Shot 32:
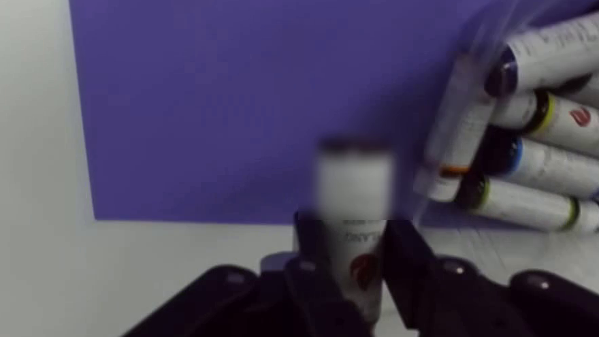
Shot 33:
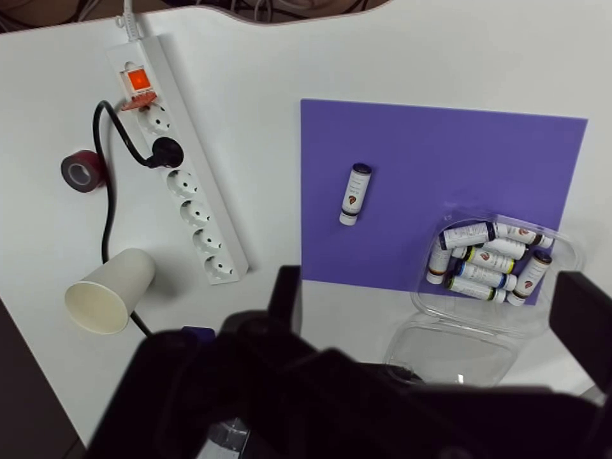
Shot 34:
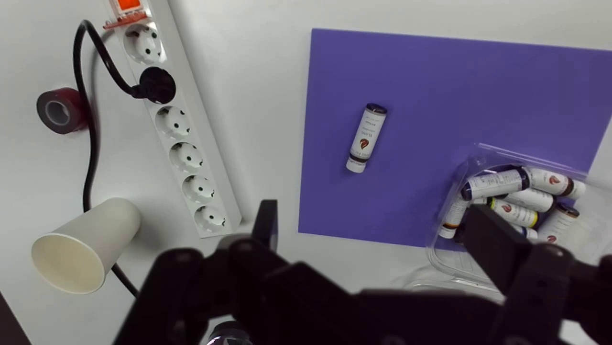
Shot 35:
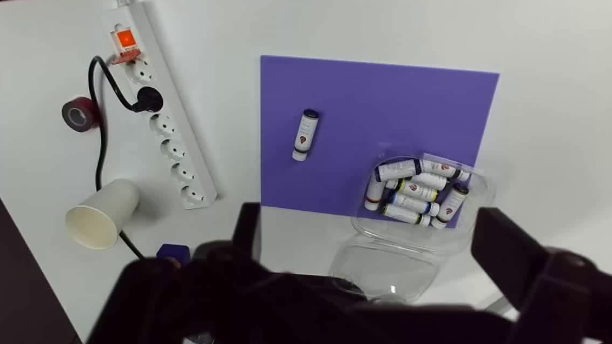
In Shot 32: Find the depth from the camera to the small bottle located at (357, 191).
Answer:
Depth: 6.1 in.
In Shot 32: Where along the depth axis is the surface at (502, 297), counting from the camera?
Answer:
4.8 in, roughly.
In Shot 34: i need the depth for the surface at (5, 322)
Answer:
The depth is 45.5 in.
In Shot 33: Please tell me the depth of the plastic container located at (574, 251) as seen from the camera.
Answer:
22.5 in from the camera.
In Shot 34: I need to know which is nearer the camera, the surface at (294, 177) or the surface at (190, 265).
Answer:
The closer one is the surface at (190, 265).
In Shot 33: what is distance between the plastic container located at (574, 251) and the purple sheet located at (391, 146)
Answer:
My estimate is 10.7 in.
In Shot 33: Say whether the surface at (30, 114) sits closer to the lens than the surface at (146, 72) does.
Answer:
No.
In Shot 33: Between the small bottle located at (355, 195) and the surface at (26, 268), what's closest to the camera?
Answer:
The small bottle located at (355, 195) sits closer.
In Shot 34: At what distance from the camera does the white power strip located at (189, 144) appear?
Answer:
It's 16.3 in away.
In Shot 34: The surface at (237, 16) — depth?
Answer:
That's 14.7 in.
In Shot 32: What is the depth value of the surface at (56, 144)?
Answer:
10.0 in or so.
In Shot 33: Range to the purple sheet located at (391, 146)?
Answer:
22.0 in, roughly.
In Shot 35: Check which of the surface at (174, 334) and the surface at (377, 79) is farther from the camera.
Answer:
That's the surface at (377, 79).
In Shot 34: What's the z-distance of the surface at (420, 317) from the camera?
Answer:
It's roughly 3.4 in from the lens.
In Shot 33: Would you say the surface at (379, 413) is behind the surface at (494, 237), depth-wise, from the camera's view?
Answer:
No.
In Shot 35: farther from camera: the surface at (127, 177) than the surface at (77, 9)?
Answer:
Yes.
